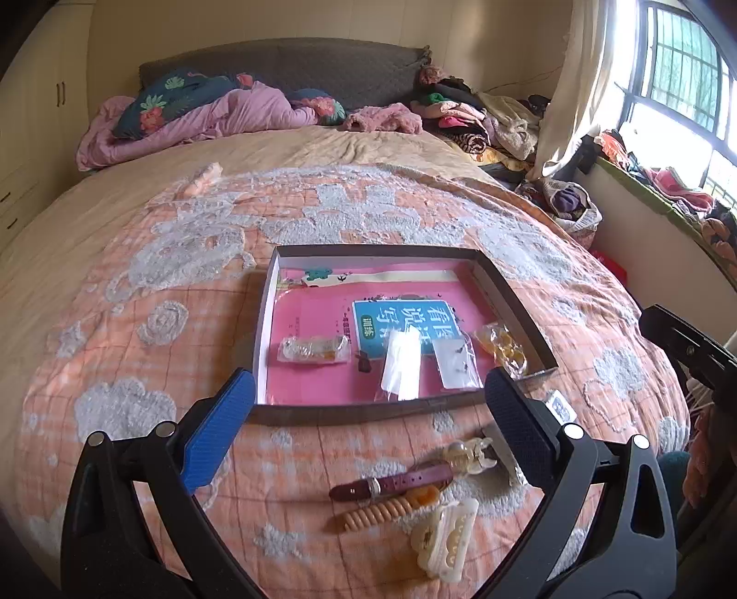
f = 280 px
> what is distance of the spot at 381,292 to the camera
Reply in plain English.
36.4 cm.
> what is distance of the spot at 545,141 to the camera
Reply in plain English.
132.2 cm.
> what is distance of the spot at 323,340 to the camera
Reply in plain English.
26.8 cm.
